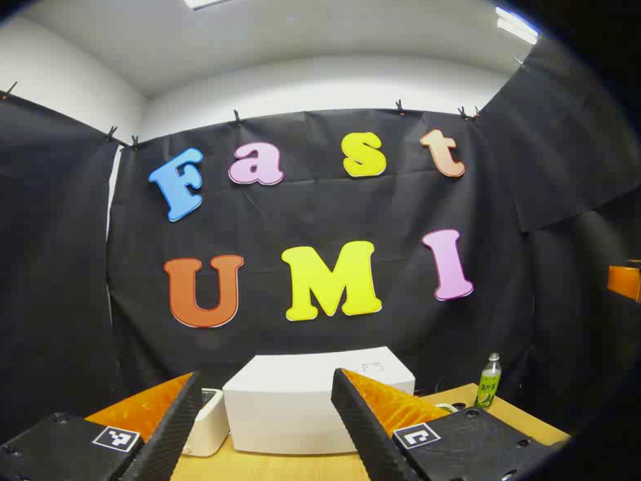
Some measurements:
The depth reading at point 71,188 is 66.4 cm.
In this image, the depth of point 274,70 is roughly 173.9 cm.
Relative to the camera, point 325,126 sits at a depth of 112.4 cm.
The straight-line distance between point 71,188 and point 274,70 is 184.8 cm.
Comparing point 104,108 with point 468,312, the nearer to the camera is point 468,312.
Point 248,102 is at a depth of 160.3 cm.
